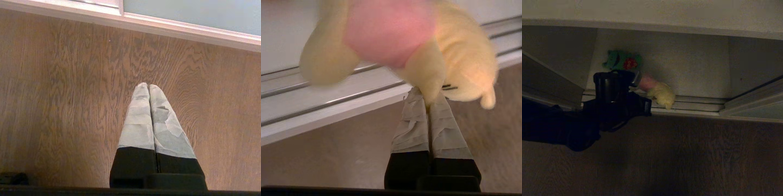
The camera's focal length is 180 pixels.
- the spot at (270,149) compared to the spot at (268,112), nearer: The spot at (268,112)
- camera-to-ribbed floor track located at (315,95) distance: 29 centimeters
- farther from viewpoint the spot at (498,33) vs the spot at (286,68): The spot at (498,33)
- nearest to cam (the spot at (512,90)|the spot at (289,20)): The spot at (289,20)
